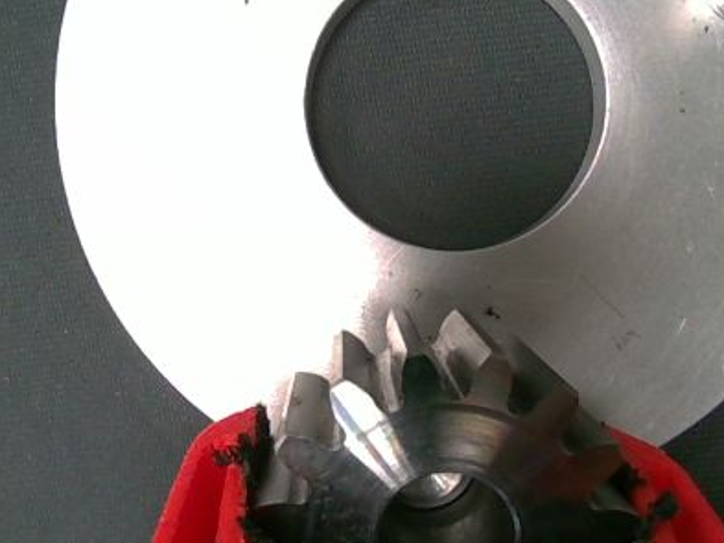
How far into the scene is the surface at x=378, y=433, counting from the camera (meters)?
Roughly 0.075m
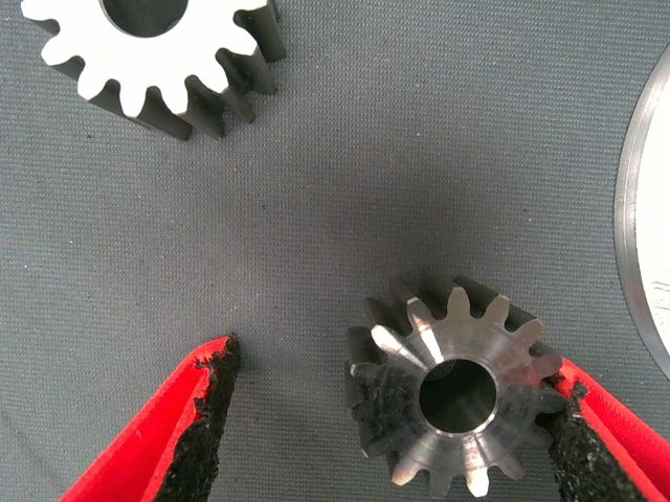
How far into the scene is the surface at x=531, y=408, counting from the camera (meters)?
Roughly 0.076m
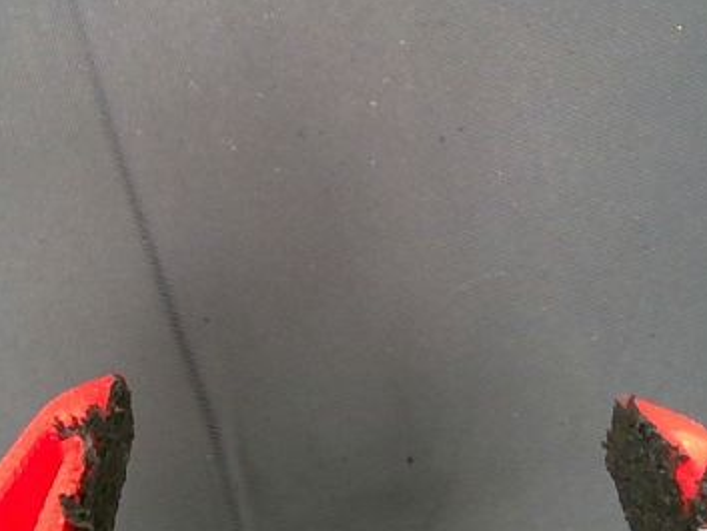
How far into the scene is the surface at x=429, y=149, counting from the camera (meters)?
Roughly 0.186m
